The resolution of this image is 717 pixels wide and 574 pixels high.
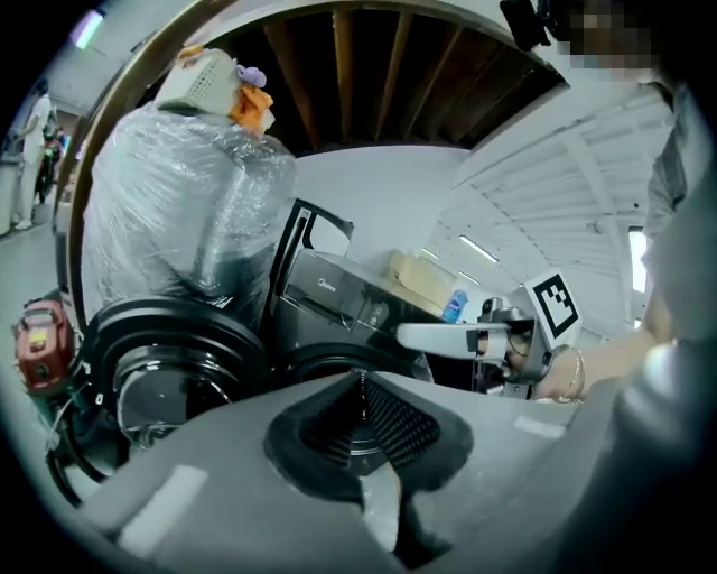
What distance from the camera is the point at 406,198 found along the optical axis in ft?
4.960

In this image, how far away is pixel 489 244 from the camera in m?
3.166

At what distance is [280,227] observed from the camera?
21.02 inches

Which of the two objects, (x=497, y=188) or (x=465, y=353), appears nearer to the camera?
(x=465, y=353)

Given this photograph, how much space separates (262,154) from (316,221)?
0.731 metres

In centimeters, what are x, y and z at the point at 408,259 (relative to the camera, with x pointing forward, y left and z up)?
(102.1, -29.9, 19.5)

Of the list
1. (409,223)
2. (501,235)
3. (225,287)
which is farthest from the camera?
(501,235)

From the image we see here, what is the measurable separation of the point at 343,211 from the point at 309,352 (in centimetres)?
135.5

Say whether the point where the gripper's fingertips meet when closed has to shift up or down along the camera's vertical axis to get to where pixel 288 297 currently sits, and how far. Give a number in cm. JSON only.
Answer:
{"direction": "up", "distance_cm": 3.5}

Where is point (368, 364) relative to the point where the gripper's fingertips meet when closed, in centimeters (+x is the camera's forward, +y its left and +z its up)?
(32.8, -1.3, -14.9)

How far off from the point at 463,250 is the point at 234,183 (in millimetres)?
4359

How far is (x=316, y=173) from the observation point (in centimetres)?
131.2

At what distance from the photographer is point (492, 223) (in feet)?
8.132

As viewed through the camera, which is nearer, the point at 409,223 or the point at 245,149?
the point at 245,149

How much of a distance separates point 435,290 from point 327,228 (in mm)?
815

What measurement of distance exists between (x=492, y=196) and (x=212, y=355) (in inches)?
124.50

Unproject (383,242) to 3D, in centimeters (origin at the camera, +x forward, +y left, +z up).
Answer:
(160.0, -22.6, 46.9)

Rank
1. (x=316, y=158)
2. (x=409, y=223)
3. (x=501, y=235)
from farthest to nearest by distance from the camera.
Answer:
(x=501, y=235)
(x=409, y=223)
(x=316, y=158)

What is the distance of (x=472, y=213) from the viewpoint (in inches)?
99.28

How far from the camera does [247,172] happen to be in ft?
0.947

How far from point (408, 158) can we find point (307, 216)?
1.227 m

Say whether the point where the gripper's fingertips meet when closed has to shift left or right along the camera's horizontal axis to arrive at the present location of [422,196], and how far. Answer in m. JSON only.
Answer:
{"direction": "right", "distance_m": 0.628}

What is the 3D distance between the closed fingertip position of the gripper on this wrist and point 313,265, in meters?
0.339

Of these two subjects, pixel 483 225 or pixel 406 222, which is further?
pixel 483 225

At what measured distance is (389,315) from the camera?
0.400 m

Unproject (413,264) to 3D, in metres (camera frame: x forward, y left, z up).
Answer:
(1.027, -0.336, 0.168)

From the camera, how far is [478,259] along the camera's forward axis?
364.6 cm
